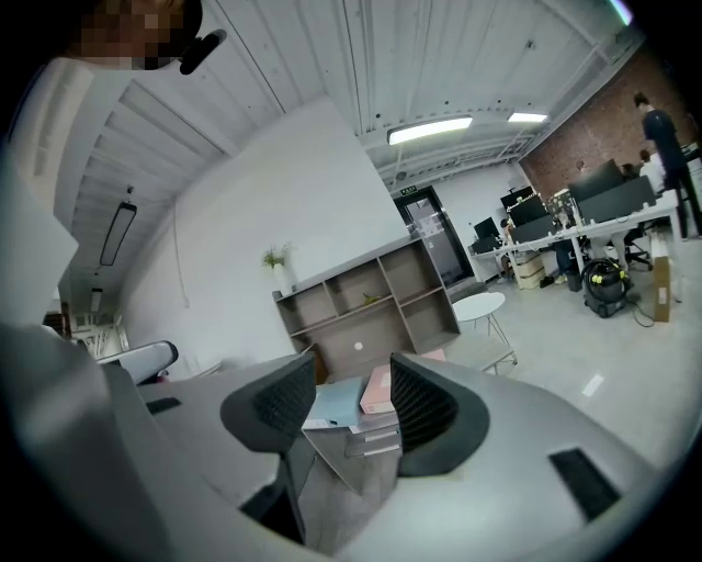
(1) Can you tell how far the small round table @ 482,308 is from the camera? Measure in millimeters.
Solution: ~1016 millimeters.
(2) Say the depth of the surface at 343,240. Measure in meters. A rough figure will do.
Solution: ~1.01 meters.
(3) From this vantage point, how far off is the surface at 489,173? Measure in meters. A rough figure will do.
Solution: ~3.27 meters.
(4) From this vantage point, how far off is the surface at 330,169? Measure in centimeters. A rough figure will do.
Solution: ~104 centimeters.
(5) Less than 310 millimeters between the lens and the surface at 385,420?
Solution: No.
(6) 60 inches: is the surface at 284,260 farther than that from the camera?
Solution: No.
